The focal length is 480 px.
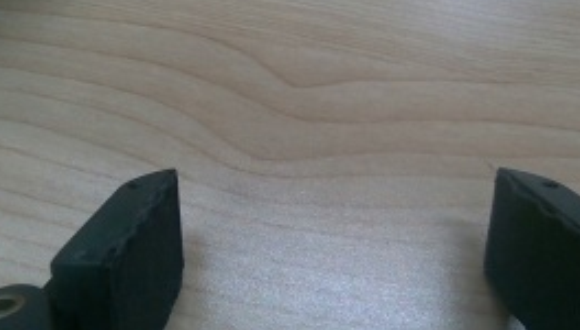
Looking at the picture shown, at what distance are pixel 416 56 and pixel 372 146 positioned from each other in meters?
0.034

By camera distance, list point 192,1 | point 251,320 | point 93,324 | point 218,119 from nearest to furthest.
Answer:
1. point 93,324
2. point 251,320
3. point 218,119
4. point 192,1

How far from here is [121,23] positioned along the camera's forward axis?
147 mm

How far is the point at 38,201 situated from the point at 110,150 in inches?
0.83

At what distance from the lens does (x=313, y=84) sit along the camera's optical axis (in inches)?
5.28

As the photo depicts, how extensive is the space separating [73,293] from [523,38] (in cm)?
13.7

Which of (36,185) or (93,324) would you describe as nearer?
(93,324)

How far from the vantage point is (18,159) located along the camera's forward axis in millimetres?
124

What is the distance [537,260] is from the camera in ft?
0.254

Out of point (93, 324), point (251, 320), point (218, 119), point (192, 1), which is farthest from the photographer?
point (192, 1)

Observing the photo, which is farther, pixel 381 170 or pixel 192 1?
pixel 192 1

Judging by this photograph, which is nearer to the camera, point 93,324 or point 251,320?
point 93,324

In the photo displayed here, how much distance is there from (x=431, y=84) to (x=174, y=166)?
0.074 meters

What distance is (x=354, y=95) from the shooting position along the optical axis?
0.434ft

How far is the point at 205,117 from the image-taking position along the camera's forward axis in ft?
0.424

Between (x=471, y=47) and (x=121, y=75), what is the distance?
0.102m

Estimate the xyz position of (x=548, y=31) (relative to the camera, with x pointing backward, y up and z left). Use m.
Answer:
(-0.143, 0.040, -0.078)

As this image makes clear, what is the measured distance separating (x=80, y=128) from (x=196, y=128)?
31 mm

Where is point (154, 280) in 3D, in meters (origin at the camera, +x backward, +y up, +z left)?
(-0.076, -0.018, 0.021)

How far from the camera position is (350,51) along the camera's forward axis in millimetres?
140

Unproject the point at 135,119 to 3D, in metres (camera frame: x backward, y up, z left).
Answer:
(-0.129, 0.012, 0.042)

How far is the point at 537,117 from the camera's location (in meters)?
0.128

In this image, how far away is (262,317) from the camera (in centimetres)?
10.3
